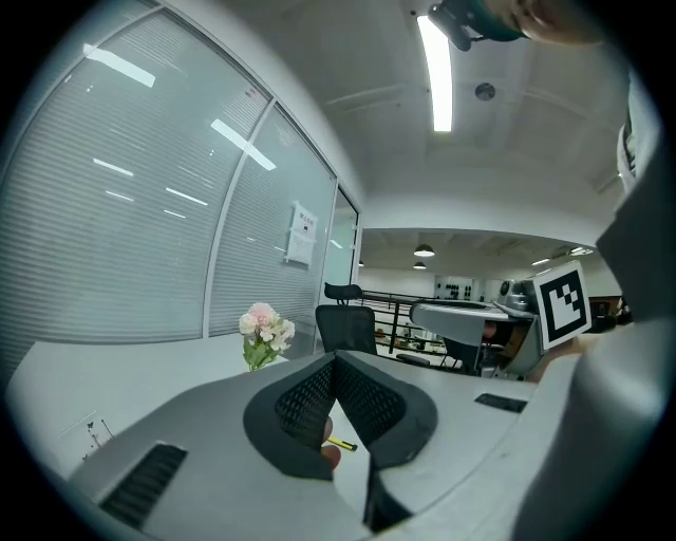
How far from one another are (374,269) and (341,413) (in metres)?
4.572

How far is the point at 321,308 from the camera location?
3.737 ft

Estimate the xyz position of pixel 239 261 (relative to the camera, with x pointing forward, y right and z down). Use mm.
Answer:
(846, -576, -50)

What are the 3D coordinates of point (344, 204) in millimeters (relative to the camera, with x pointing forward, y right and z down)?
(2209, 100, -952)

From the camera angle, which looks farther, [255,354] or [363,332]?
[363,332]

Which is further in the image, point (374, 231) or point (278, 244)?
point (374, 231)

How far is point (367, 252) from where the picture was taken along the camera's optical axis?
4.907 m

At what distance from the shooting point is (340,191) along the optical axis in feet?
6.759

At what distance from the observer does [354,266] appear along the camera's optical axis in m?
2.592

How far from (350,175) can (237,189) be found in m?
1.788

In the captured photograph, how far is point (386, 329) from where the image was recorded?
3025 millimetres

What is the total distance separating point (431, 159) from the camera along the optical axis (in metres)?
2.387

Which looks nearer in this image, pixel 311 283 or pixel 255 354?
pixel 255 354

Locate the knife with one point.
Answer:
[341,444]

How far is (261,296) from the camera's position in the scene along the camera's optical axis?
3.288 feet

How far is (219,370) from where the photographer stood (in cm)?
44.1

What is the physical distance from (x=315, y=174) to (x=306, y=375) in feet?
5.550

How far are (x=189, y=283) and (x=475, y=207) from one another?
10.990ft
